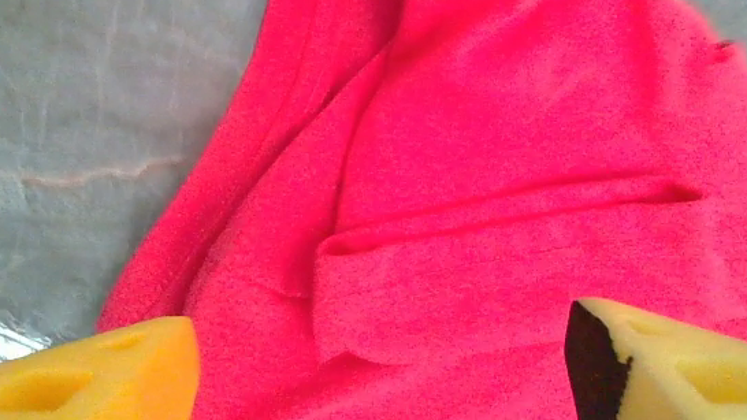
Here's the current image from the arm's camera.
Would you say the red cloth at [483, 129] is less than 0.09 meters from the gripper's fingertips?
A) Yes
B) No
B
